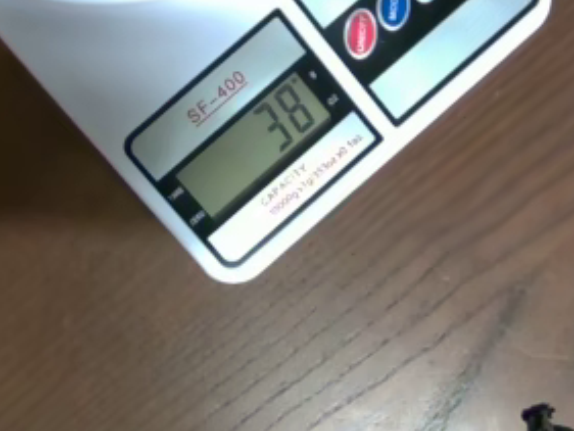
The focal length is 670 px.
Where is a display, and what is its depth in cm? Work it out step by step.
Location: (289, 115)
Edges: (193, 195), (313, 96)
Apparent size = √((313 - 193)² + (195 - 96)²) = 156 px
Real size ≈ 5.1 cm
Depth = focal length · real size / apparent size = 670 · 5.1 / 156 = 21.9 cm
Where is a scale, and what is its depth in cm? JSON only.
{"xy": [256, 9], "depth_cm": 21.3}
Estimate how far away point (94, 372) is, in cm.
23.4
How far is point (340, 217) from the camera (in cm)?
23.6
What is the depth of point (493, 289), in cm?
23.8
